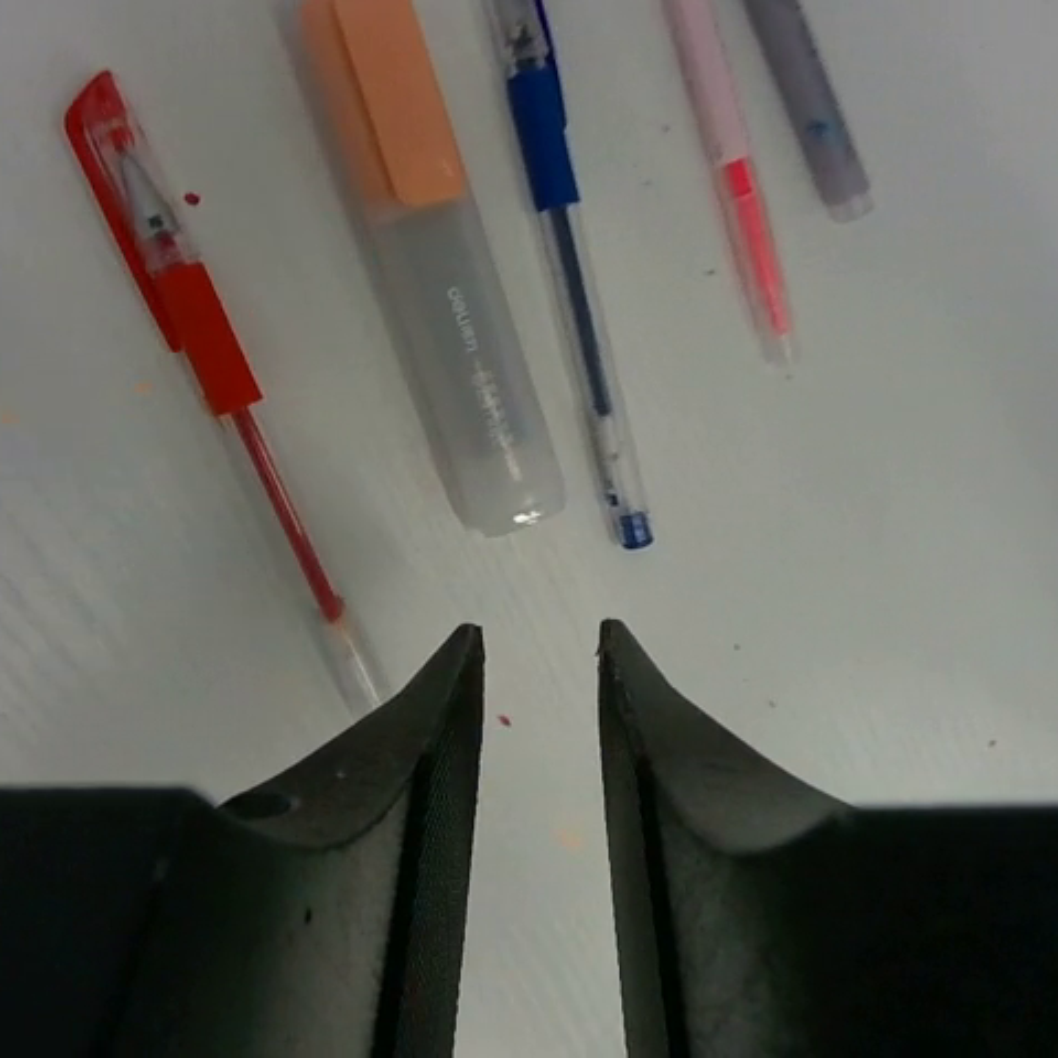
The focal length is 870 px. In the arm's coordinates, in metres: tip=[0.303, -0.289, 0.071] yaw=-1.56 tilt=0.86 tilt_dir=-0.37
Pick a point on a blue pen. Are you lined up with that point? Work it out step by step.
Blue pen: pixel (527, 98)
Going straight down, the gripper lands at: (435, 588)
Offset right in the image ≈ 0.021 m
Offset up in the image ≈ 0.112 m
Image right, in the arm's axes = (cos(yaw), sin(yaw)) = (cos(-1.56), sin(-1.56)) = (0.011, -1.000)
Image up, in the arm's axes = (-sin(yaw), cos(yaw)) = (1.000, 0.011)
Move = offset right × image right + offset up × image up = 0.021 × (0.011, -1.000) + 0.112 × (1.000, 0.011) = (0.112, -0.020) m
New position = tip + move = (0.303, -0.289) + (0.112, -0.020) = (0.415, -0.309) m
Length of the move = √(0.112² + (-0.020)²) = 0.114 m
Lined up (within 0.02 m)? 0.114 ≥ 0.02, so no
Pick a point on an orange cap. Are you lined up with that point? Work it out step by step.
Orange cap: pixel (366, 45)
Going straight down, the gripper lands at: (435, 588)
Offset right in the image ≈ -0.018 m
Offset up in the image ≈ 0.112 m
Image right, in the arm's axes = (cos(yaw), sin(yaw)) = (cos(-1.56), sin(-1.56)) = (0.011, -1.000)
Image up, in the arm's axes = (-sin(yaw), cos(yaw)) = (1.000, 0.011)
Move = offset right × image right + offset up × image up = -0.018 × (0.011, -1.000) + 0.112 × (1.000, 0.011) = (0.112, 0.019) m
New position = tip + move = (0.303, -0.289) + (0.112, 0.019) = (0.415, -0.270) m
Length of the move = √(0.112² + 0.019²) = 0.114 m
Lined up (within 0.02 m)? 0.114 ≥ 0.02, so no
